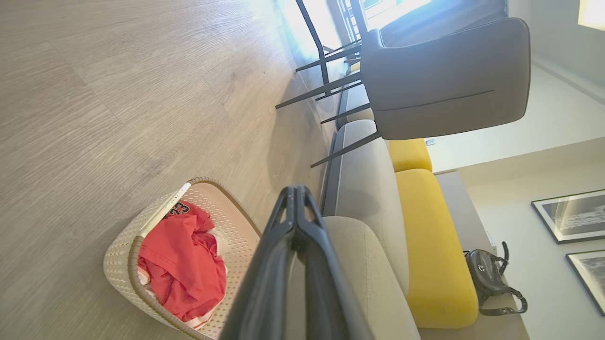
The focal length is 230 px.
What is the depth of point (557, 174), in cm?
205.6
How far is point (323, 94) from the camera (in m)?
1.707
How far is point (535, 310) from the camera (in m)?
1.445
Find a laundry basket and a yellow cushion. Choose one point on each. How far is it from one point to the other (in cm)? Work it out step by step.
Laundry basket: pixel (202, 191), depth: about 47.3 cm
Yellow cushion: pixel (442, 295), depth: about 122.0 cm
Offset in the image plane: about 117.6 cm
Depth offset = 122.0 - 47.3 = 74.7 cm
Distance = sqrt(offset in the image plane^2 + depth offset^2) = sqrt(117.6^2 + 74.7^2) = 139.3 cm
